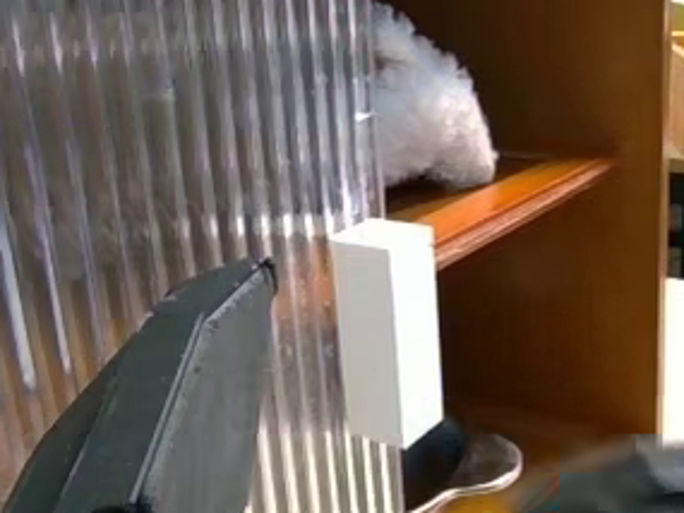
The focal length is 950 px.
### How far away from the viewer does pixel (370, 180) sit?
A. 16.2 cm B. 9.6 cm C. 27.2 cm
C

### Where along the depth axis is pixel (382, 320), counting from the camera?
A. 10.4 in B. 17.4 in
A

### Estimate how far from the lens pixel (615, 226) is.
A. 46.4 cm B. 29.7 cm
A

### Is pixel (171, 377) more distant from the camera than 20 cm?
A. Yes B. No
B

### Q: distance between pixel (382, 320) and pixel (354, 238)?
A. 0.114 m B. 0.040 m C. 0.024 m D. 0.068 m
C

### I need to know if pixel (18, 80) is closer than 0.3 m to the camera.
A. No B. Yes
B

